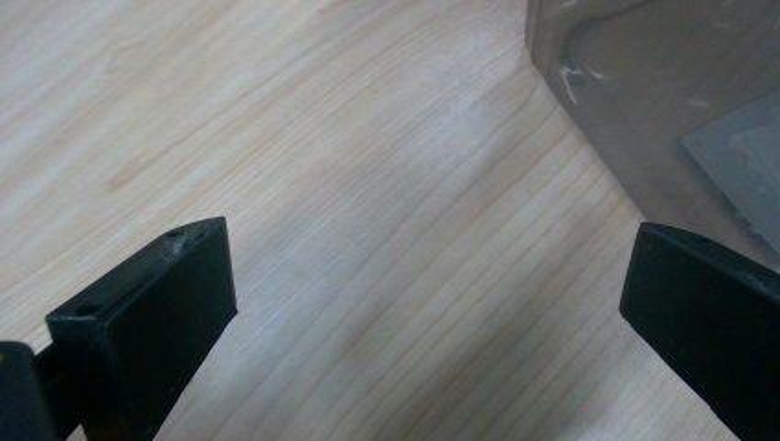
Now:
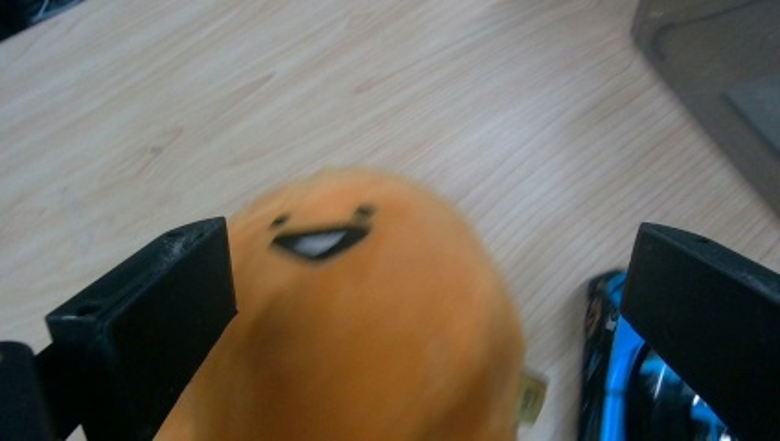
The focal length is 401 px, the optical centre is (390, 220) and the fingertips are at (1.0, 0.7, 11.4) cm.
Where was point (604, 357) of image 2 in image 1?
out of view
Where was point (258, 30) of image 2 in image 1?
out of view
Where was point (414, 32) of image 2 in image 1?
[205, 68]
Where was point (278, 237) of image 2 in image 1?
out of view
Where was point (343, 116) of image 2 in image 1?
[91, 234]
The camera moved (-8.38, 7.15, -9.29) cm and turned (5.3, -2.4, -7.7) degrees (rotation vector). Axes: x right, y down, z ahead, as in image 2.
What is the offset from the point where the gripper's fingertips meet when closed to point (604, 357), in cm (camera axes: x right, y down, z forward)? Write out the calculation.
In image 1: out of view, so can't triangulate
Depth by eye ≈ 16.0 cm
Right of the camera = (x − centre x) × depth / focal length = (604 − 390) × 16.0 / 401 = 8.5 cm
Down from the camera = (y − centre y) × depth / focal length = (357 − 220) × 16.0 / 401 = 5.5 cm
From the fingertips = (right, down, depth) − fingertips = (8.5, 5.5, 16.0) − (1.0, 0.7, 11.4) = (7.5, 4.8, 4.6) cm
Between the fingers? no
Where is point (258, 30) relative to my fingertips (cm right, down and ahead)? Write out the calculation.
In image 1: out of view, so can't triangulate
Depth by eye ≈ 30.3 cm
Right of the camera ≈ -10.0 cm
Down from the camera ≈ -14.6 cm
From the fingertips = (right, down, depth) − fingertips = (-10.0, -14.6, 30.3) − (1.0, 0.7, 11.4) = (-11.0, -15.3, 18.9) cm
Between the fingers? no
